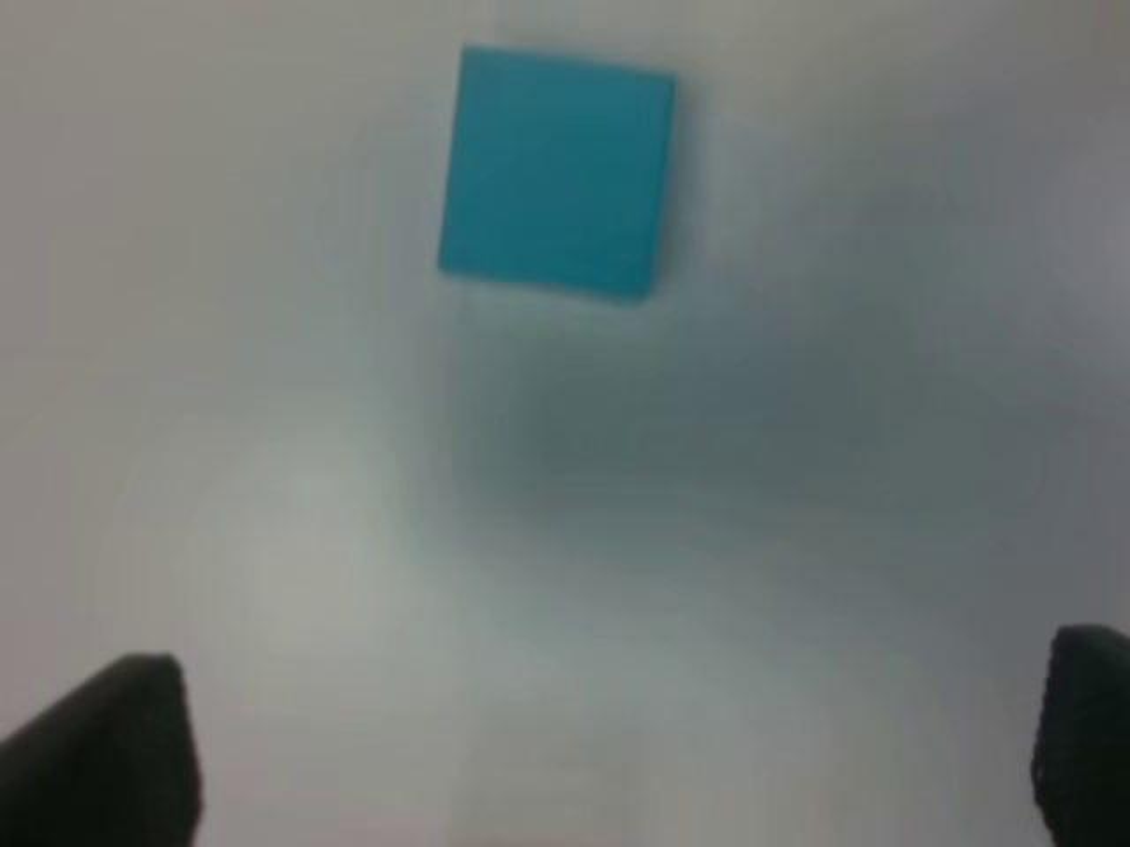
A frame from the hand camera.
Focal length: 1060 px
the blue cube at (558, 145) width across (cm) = 3.8
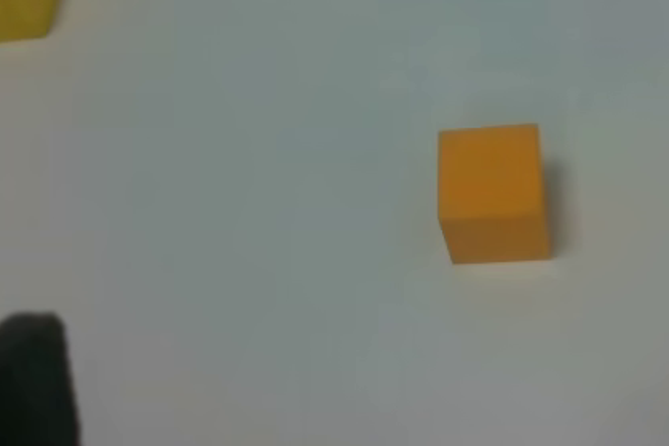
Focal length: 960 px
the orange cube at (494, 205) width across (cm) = 4.0
